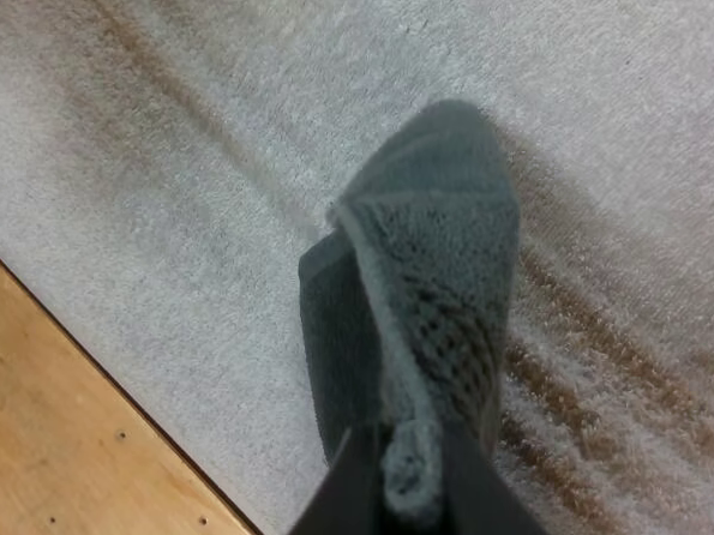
Input: camera to pixel (235, 154) distance pls
Output: The camera is 17.6 inches from pixel (235, 154).
Input: From pixel (642, 388), how far is pixel (635, 193)?
Output: About 3.9 inches, straight-line.
Input: Report the depth value at pixel (600, 274).
Output: 14.9 inches, roughly.
Input: depth from camera for pixel (193, 343)
Output: Around 17.6 inches.
Input: So how far away from us is pixel (642, 388) in this picture?
Output: 14.5 inches.
Input: How far is pixel (635, 193) from where the picture was taken?
Output: Its depth is about 14.9 inches.
Input: How far off is pixel (88, 119) from whoever took this picture?
Output: The camera is 18.3 inches from pixel (88, 119).
